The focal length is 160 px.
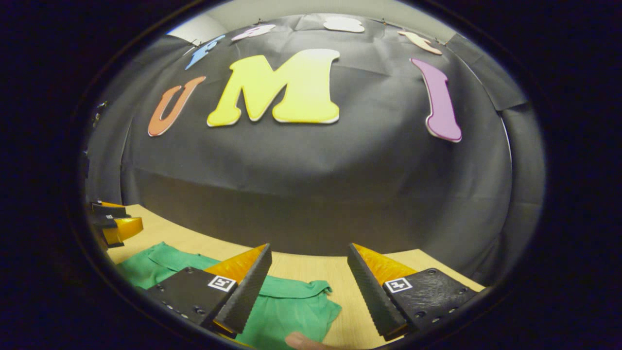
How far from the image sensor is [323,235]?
1.050ft

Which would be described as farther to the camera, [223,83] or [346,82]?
[223,83]

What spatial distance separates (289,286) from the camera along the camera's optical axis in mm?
221

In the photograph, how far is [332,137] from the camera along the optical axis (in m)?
0.29

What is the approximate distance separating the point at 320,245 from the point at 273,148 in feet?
0.85

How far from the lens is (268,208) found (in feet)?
1.02

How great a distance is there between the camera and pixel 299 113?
29.7 centimetres

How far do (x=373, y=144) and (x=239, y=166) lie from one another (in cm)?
28.1

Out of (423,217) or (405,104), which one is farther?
(423,217)

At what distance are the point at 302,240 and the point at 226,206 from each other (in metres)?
0.20

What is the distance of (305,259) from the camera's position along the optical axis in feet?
1.09

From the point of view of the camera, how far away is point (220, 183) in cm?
30.5

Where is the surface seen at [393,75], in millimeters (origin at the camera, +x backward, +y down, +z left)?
(-280, -313, -217)

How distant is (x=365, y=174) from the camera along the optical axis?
0.957 feet

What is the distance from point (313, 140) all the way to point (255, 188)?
0.16m

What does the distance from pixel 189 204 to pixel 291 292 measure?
0.35m

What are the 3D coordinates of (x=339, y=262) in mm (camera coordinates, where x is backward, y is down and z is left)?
(-328, 231, -66)

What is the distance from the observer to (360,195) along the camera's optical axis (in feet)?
0.98

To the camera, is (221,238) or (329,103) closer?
(329,103)

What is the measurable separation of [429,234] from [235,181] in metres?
0.52

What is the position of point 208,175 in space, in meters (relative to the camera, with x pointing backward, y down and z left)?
(-0.305, -0.009, 0.242)
